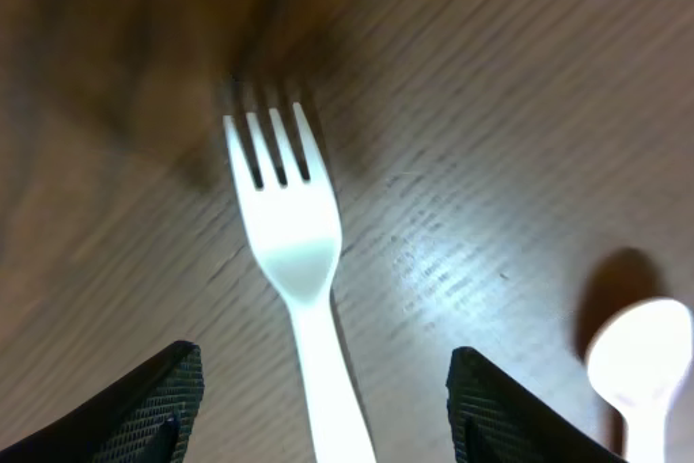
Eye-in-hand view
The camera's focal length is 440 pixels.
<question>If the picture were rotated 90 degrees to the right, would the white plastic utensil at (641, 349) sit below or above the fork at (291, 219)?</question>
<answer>below</answer>
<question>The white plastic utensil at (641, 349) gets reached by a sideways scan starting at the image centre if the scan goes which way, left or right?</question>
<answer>right</answer>
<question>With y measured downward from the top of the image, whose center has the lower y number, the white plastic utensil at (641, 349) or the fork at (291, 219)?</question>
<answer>the fork</answer>
